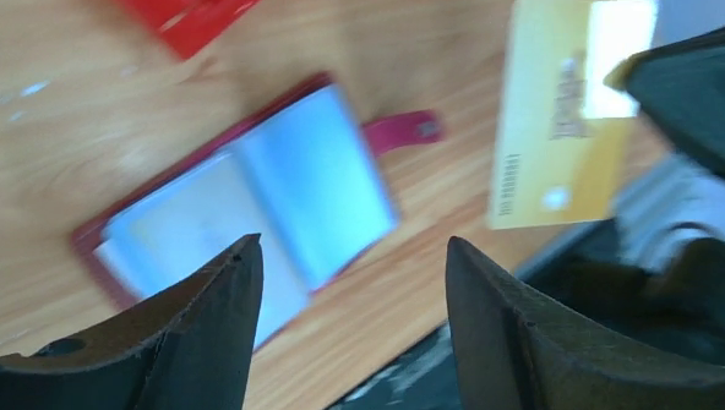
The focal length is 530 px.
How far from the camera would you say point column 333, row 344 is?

About 316 mm.

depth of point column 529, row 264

About 440 mm.

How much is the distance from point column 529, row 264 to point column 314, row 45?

About 261 mm.

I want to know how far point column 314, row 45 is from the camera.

About 293 mm.

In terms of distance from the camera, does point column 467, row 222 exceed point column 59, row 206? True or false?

True.

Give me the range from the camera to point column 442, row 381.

About 375 mm.

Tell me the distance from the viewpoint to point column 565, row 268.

About 453 mm.

